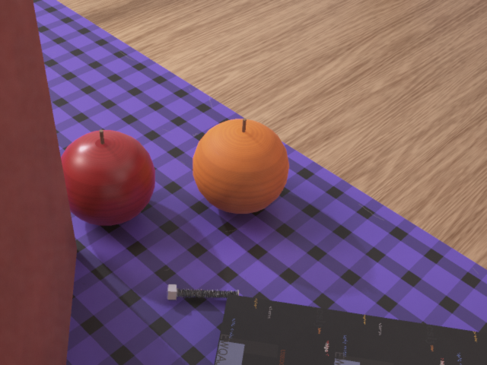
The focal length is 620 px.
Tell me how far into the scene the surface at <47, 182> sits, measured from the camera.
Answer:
317 mm
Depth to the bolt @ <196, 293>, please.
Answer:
389 mm
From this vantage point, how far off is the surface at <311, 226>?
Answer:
446 mm
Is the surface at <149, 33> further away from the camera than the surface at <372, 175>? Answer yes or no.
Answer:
Yes
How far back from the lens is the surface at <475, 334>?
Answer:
370 mm
